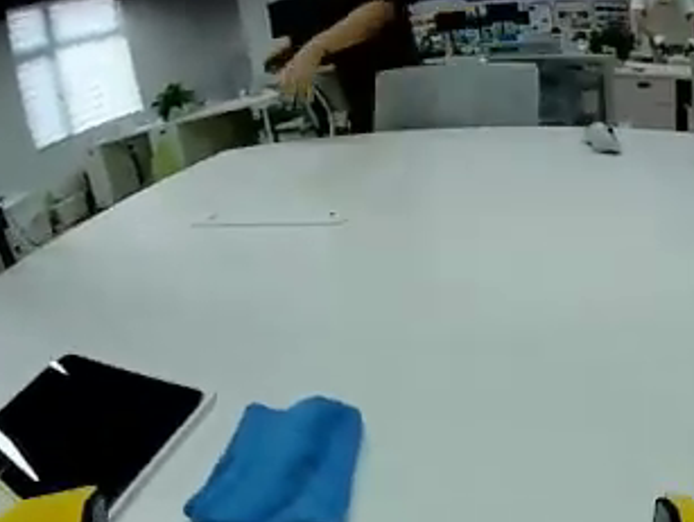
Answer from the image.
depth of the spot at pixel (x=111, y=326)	499mm
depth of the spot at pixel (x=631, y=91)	2258mm
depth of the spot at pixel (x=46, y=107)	4477mm
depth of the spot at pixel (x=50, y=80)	4462mm
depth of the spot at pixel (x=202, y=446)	303mm
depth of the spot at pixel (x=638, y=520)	186mm
